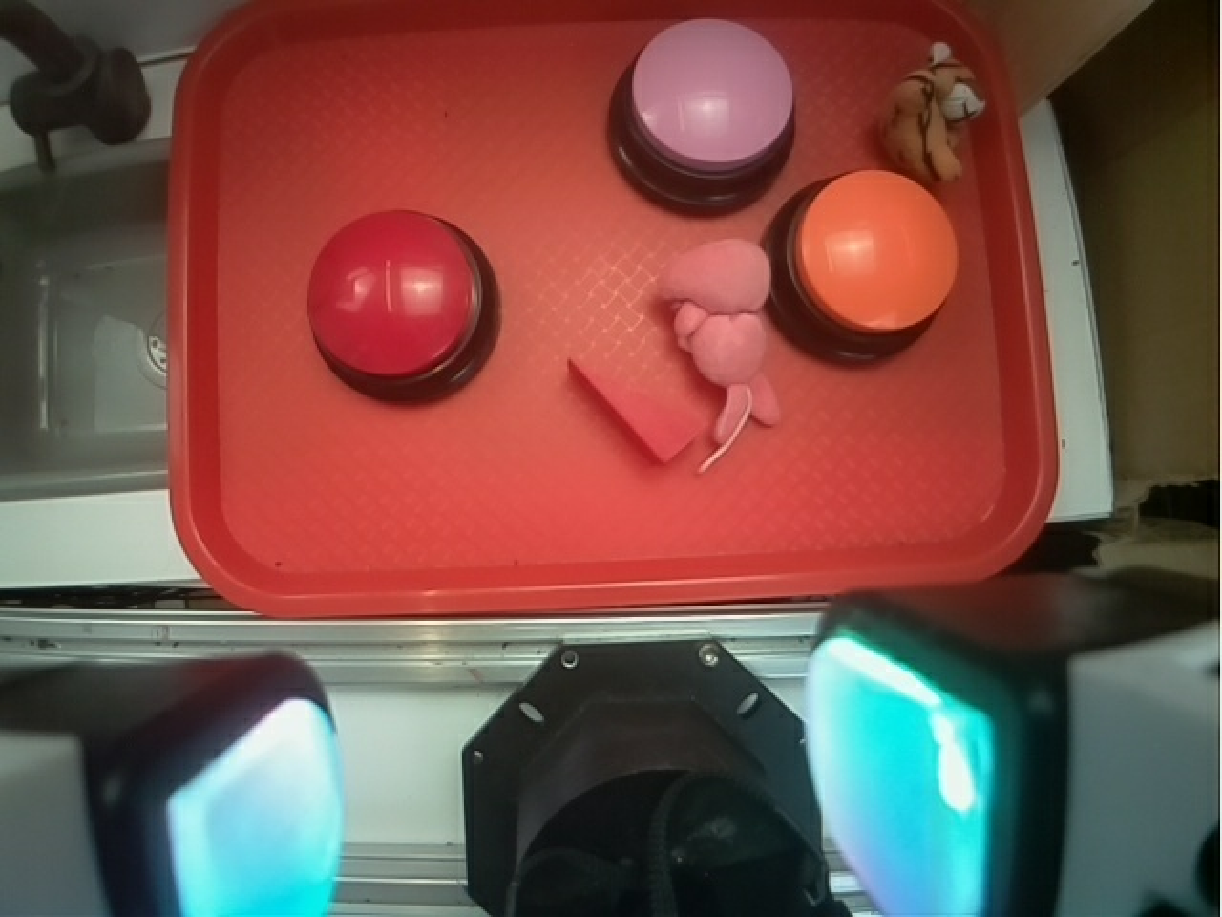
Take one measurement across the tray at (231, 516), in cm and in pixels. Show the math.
Actual size: about 41.1 cm
Edge pixels: (168, 309), (1039, 309)
Apparent size = 1039 - 168 = 871 px
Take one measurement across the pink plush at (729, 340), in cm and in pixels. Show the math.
Actual size: about 8.1 cm
Edge pixels: (706, 243), (748, 421)
Apparent size = sqrt((748 - 706)^2 + (421 - 243)^2) = 183 px
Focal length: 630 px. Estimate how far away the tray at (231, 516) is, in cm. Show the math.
Depth = focal length * actual size / apparent size = 630 * 41.1 / 871 = 29.7 cm
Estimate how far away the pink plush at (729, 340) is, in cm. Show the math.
Depth = focal length * actual size / apparent size = 630 * 8.1 / 183 = 27.9 cm
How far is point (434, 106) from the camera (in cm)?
30.5
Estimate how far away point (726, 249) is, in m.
0.272
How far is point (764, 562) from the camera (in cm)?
29.2
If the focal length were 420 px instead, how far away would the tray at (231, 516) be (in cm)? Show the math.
Depth = focal length * actual size / apparent size = 420 * 41.1 / 871 = 19.8 cm
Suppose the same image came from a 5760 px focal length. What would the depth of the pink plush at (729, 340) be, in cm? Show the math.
Depth = focal length * actual size / apparent size = 5760 * 8.1 / 183 = 255.0 cm
